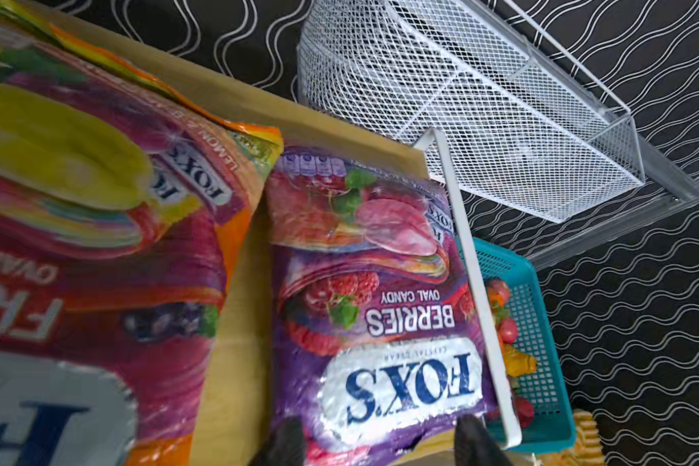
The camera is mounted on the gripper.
Suppose someone exchanges the positions of the packet seen at column 378, row 344 and the white handle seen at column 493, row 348; where would the white handle sit relative to the packet seen at column 378, row 344 in the photo, right or left?
left
If the white handle and the packet seen at column 378, row 344 swapped places, which way would the white handle have to move across the image, left or right?
left
